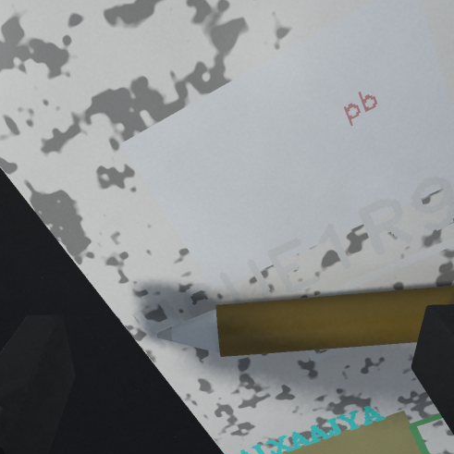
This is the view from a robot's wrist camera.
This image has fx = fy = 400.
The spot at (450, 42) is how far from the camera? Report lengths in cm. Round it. That's 10cm.
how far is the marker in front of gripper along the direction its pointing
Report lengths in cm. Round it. Around 1cm forward.
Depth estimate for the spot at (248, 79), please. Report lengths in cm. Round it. It's 10cm away.
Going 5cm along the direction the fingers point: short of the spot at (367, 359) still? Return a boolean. False
